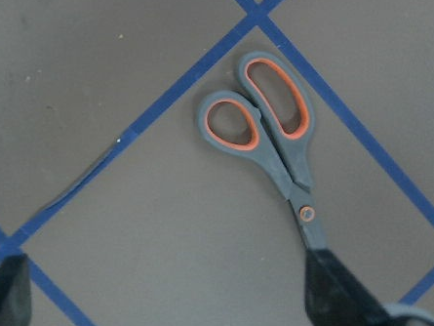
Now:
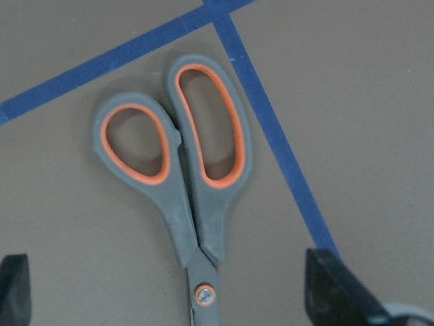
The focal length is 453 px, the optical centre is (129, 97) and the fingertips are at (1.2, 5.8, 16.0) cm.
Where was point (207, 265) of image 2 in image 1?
[303, 192]
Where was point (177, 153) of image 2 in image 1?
[261, 123]
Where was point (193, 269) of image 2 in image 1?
[294, 199]
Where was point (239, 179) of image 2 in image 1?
[308, 128]
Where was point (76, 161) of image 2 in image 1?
[192, 149]
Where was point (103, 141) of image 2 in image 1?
[208, 130]
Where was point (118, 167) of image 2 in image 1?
[223, 145]
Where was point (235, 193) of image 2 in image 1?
[308, 139]
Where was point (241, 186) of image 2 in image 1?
[311, 133]
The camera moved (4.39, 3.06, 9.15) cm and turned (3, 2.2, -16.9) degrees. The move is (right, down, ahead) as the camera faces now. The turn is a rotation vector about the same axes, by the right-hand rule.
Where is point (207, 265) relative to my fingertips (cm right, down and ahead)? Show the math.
Same point in image 1: (303, 192)
Lens distortion: small
With the camera's turn undone = (303, 192) rotated by (-3, -2.2, 16.9) degrees = (248, 260)
Parallax in x = 248 - 207 = 41 px
Pixels from centre = 248 - 129 = 119 px
Depth = (focal length · move right - pixels from centre · move ahead) / parallax = (453 · 4.39 - 119 · 9.15) / 41 = (1988.67 - 1088.85) / 41 = 899.82 / 41 = 21.9 cm
Right of the camera = (x - centre x) · depth / focal length = (207 - 129) · 21.9 / 453 = 3.8 cm
Down from the camera = (y - centre y) · depth / focal length = (265 - 97) · 21.9 / 453 = 8.1 cm
Offset = (right, down, depth) - fingertips = (3.8, 8.1, 21.9) - (1.2, 5.8, 16.0) = (2.6, 2.3, 5.9) cm
Between the fingers? no
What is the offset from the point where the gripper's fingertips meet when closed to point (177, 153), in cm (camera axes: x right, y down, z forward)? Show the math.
Same point in image 1: (261, 123)
Lens distortion: small
With the camera's turn undone = (261, 123) rotated by (-3, -2.2, 16.9) degrees = (227, 181)
Parallax in x = 227 - 177 = 50 px
Pixels from centre = 227 - 129 = 98 px
Depth = (focal length · move right - pixels from centre · move ahead) / parallax = (453 · 4.39 - 98 · 9.15) / 50 = (1988.67 - 896.7) / 50 = 1091.97 / 50 = 21.8 cm
Right of the camera = (x - centre x) · depth / focal length = (177 - 129) · 21.8 / 453 = 2.3 cm
Down from the camera = (y - centre y) · depth / focal length = (153 - 97) · 21.8 / 453 = 2.7 cm
Offset = (right, down, depth) - fingertips = (2.3, 2.7, 21.8) - (1.2, 5.8, 16.0) = (1.1, -3.1, 5.8) cm
Between the fingers? no
